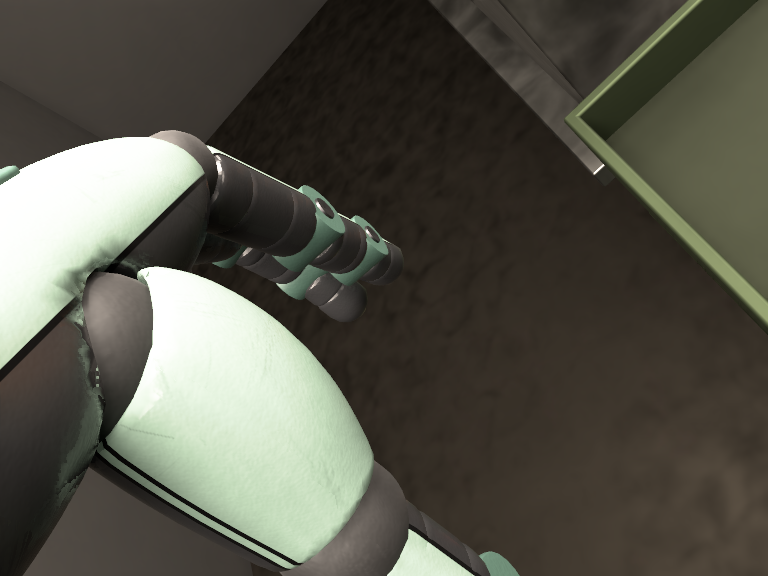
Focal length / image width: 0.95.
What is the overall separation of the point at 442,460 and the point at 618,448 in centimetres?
36.4

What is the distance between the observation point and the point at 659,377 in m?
1.207

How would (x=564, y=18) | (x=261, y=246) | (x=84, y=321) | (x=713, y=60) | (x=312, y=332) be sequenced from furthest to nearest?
1. (x=312, y=332)
2. (x=564, y=18)
3. (x=713, y=60)
4. (x=261, y=246)
5. (x=84, y=321)

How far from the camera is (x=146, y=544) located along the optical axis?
1507mm

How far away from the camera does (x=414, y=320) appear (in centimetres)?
164.1

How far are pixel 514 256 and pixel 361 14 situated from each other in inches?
47.72

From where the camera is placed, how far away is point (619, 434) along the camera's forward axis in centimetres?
121.4

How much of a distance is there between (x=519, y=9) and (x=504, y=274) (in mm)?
1104

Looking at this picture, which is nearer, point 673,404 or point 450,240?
point 673,404

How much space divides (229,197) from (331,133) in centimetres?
211.4

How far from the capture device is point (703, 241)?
0.334 m

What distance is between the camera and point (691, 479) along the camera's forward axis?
43.69 inches

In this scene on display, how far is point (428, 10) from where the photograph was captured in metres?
2.098

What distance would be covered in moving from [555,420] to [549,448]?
0.051 metres

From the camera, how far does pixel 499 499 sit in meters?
1.317

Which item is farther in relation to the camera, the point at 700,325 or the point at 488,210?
the point at 488,210

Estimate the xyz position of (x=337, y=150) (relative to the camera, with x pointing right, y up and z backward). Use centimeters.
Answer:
(-13.5, 40.0, -212.8)

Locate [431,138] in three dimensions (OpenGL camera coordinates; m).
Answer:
(0.121, 0.380, -1.858)

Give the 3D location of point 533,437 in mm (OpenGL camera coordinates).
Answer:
(270, -270, -1321)

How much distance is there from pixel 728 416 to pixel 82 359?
3.913 feet

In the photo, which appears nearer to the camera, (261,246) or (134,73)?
(261,246)

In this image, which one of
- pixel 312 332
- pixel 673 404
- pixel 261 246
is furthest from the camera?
pixel 312 332

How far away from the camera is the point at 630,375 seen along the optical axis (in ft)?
4.076
